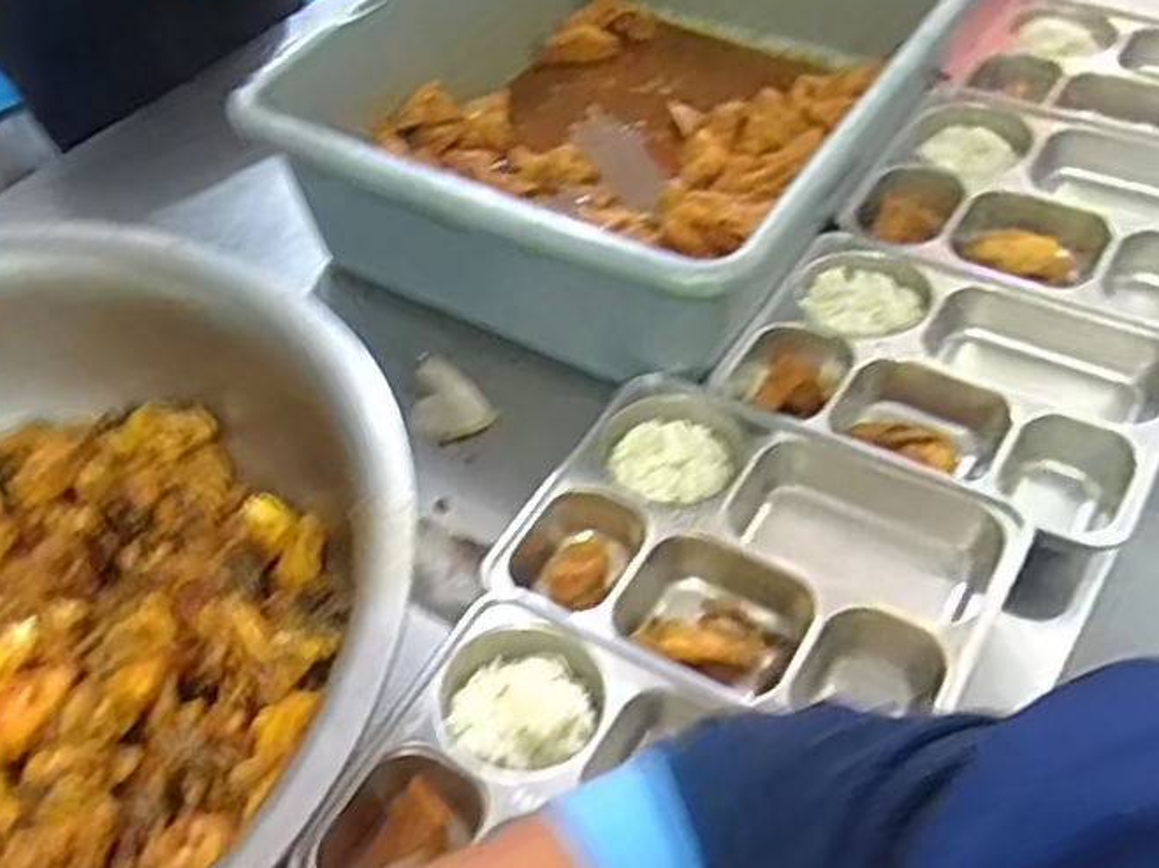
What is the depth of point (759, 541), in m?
0.65
